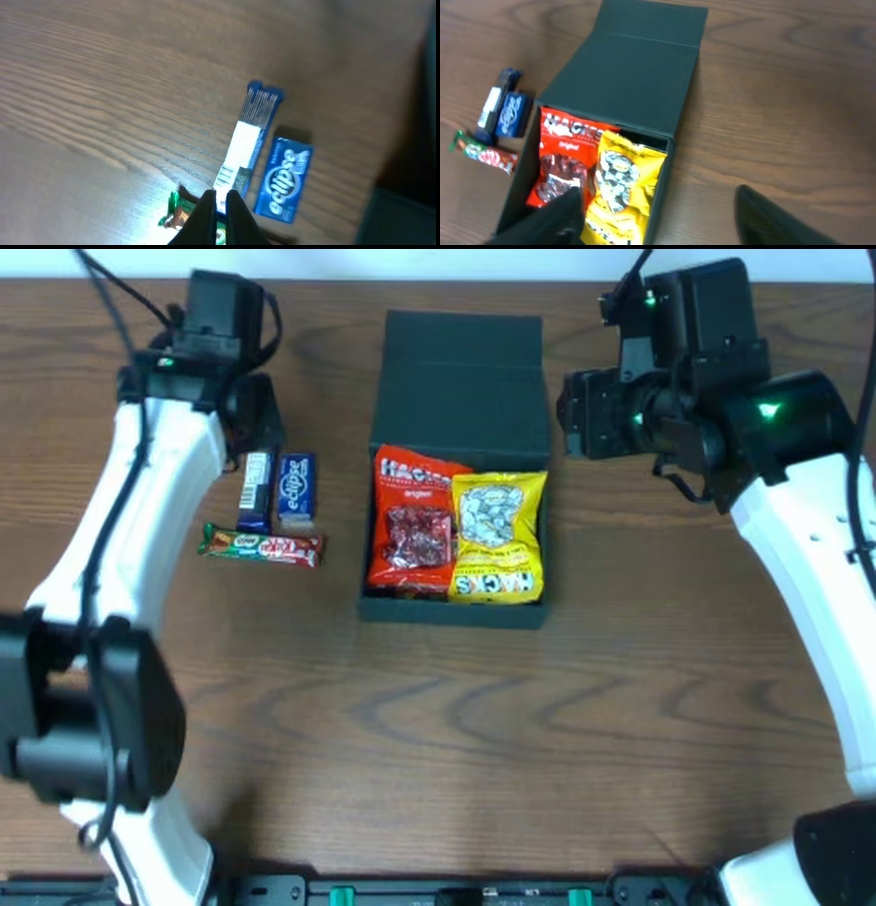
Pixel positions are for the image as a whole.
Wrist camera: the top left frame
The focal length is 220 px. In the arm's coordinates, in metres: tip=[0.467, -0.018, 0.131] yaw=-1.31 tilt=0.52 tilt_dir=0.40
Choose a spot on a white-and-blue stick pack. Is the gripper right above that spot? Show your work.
White-and-blue stick pack: at (246, 147)
Going straight down, the gripper lands at: (228, 164)
Gap right in the image: about 0.017 m
Gap up in the image: about 0.017 m
Image right, in the arm's axes = (cos(yaw), sin(yaw)) = (cos(-1.31), sin(-1.31)) = (0.258, -0.966)
Image up, in the arm's axes = (-sin(yaw), cos(yaw)) = (0.966, 0.258)
Move = gap right * image right + gap up * image up = 0.017 * (0.258, -0.966) + 0.017 * (0.966, 0.258) = (0.021, -0.012) m
Goal = tip + move = (0.467, -0.018) + (0.021, -0.012) = (0.488, -0.030) m
Length of the move = sqrt(0.021^2 + (-0.012)^2) = 0.024 m
Lined up (within 0.02 m)? 0.024 >= 0.02, so no
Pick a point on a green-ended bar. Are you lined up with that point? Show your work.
Green-ended bar: at (178, 211)
Going straight down, the gripper lands at: (228, 164)
Gap right in the image: about -0.050 m
Gap up in the image: about -0.049 m
Image right, in the arm's axes = (cos(yaw), sin(yaw)) = (cos(-1.31), sin(-1.31)) = (0.258, -0.966)
Image up, in the arm's axes = (-sin(yaw), cos(yaw)) = (0.966, 0.258)
Move = gap right * image right + gap up * image up = -0.050 * (0.258, -0.966) + (-0.049) * (0.966, 0.258) = (-0.060, 0.036) m
Goal = tip + move = (0.467, -0.018) + (-0.060, 0.036) = (0.407, 0.018) m
Length of the move = sqrt((-0.060)^2 + 0.036^2) = 0.070 m
Lined up (within 0.02 m)? 0.070 >= 0.02, so no
